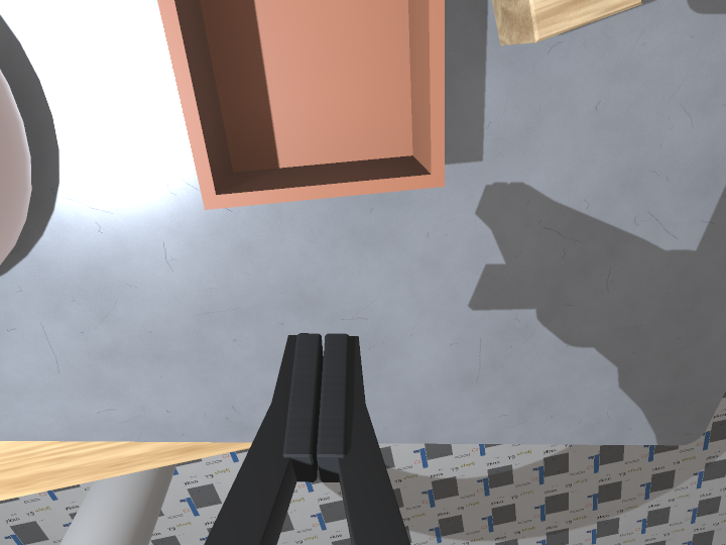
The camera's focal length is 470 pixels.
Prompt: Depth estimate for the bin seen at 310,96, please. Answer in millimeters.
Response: 250 mm

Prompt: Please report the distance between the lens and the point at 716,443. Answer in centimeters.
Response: 149.0 cm

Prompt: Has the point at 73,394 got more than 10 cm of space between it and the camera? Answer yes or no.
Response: yes

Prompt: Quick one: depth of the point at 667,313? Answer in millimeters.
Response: 333 mm

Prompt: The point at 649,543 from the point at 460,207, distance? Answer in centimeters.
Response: 197.4 cm

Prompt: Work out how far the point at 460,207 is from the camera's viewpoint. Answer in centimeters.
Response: 28.7 cm

